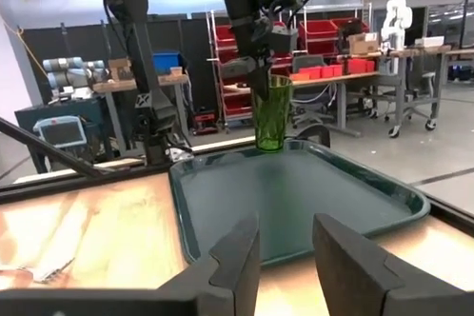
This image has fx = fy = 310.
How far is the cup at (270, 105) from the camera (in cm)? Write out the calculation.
Physical size ≈ 17.2 cm
Edge pixels: (265, 151), (274, 75)
Size in pixels = √((274 - 265)² + (151 - 75)²) = 77 px
Depth = focal length · physical size / size in pixels = 310 · 17.2 / 77 = 69.2 cm
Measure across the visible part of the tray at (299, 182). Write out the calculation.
Physical size ≈ 34.1 cm
Edge pixels: (178, 220), (397, 181)
Size in pixels = √((397 - 178)² + (220 - 181)²) = 222 px
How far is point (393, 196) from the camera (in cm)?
47.2
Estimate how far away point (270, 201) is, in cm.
50.5
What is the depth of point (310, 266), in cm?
34.7
